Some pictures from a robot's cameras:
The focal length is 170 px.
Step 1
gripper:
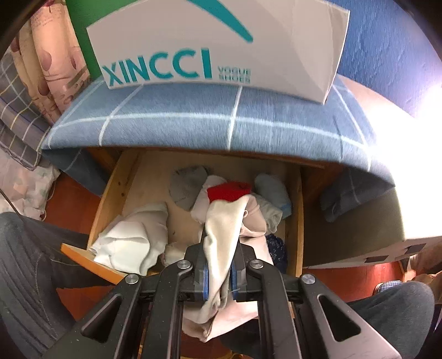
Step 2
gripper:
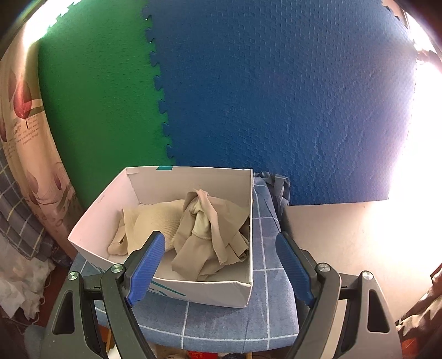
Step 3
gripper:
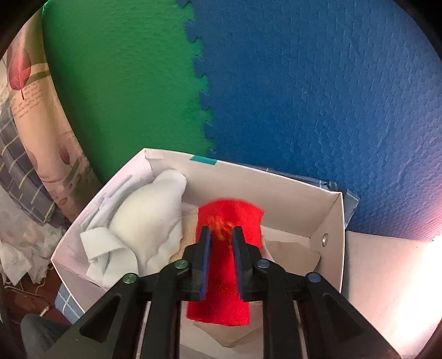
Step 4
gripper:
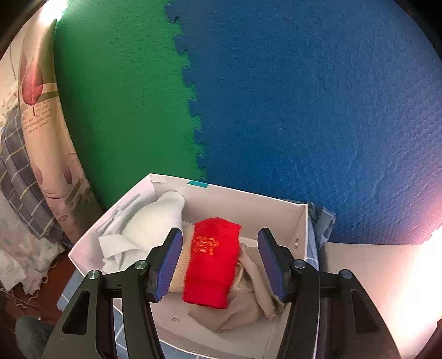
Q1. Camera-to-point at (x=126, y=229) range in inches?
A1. roughly 9.0 inches

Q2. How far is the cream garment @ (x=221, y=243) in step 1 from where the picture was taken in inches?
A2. roughly 3.7 inches

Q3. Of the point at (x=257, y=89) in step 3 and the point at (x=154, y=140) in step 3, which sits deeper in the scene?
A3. the point at (x=154, y=140) in step 3

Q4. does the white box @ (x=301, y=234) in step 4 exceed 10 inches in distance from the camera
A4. no

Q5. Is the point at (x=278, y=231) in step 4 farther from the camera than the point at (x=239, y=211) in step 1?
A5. yes

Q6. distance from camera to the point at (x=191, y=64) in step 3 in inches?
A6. roughly 9.4 inches

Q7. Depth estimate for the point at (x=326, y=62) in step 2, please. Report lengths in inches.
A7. roughly 11.5 inches

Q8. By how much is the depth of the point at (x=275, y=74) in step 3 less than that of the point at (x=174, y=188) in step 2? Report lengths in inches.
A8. 6.0 inches

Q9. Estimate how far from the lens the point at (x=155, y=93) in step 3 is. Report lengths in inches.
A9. roughly 11.9 inches

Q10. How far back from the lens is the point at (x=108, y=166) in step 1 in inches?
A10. roughly 11.8 inches

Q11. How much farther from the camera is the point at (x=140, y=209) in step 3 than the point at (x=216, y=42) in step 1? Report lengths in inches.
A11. 3.0 inches

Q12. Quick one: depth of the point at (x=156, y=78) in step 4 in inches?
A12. roughly 12.2 inches

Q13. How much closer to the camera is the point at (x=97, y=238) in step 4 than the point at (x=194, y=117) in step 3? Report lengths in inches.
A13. 4.6 inches

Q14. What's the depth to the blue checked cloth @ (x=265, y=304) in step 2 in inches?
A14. roughly 8.5 inches

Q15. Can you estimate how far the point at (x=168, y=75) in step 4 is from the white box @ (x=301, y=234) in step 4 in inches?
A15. roughly 15.2 inches

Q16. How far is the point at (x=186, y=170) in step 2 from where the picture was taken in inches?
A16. roughly 13.3 inches

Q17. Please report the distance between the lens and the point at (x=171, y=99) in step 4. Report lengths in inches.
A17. roughly 13.2 inches

